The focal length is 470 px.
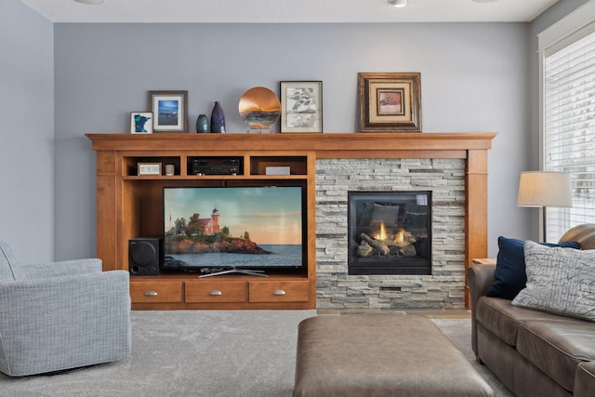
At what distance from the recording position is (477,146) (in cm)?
419

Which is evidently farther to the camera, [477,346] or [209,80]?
[209,80]

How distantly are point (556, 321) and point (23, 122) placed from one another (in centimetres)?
413

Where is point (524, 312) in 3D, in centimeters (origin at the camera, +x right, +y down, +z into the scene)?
(115, 58, 238)

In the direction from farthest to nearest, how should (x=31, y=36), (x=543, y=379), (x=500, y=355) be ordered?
(x=31, y=36)
(x=500, y=355)
(x=543, y=379)

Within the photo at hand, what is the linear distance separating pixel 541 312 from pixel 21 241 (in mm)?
3907

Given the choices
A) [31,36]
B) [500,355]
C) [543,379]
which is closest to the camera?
[543,379]

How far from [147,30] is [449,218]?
3.33 meters

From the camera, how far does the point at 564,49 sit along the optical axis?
3816 mm

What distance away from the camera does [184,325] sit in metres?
3.69

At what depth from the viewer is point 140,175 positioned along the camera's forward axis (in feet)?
13.9

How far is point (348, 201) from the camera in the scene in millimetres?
4332

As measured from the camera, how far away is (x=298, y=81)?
4430mm

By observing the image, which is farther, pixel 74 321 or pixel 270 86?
pixel 270 86

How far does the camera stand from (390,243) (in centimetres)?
438

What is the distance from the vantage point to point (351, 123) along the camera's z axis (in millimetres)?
4465

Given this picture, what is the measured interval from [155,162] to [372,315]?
286cm

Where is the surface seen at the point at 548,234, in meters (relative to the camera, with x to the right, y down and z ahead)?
(2.19, 0.32, 4.10)

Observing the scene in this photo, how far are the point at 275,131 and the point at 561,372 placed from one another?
3.17 m

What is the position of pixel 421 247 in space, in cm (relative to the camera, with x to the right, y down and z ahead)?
(115, 46, 434)

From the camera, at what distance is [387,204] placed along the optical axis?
14.3ft

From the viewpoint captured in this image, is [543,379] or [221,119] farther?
[221,119]

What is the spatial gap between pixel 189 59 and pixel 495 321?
3.48 meters
